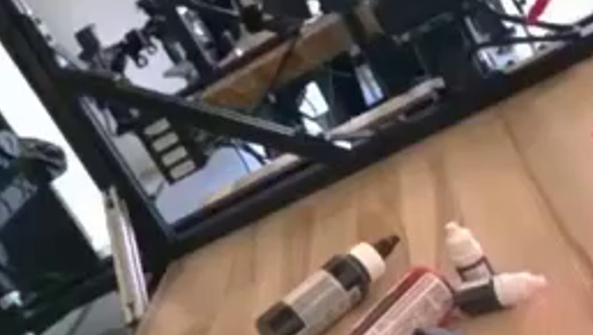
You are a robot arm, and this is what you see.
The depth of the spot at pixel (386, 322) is 16.4 inches.
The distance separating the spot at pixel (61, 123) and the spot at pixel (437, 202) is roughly 15.7 inches.
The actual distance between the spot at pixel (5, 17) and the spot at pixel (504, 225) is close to 19.5 inches.
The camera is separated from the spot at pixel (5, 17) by 28.1 inches.
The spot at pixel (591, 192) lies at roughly 19.7 inches from the camera.
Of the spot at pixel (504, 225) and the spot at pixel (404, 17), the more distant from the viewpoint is the spot at pixel (404, 17).
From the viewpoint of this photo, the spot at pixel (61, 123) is 30.5 inches away.
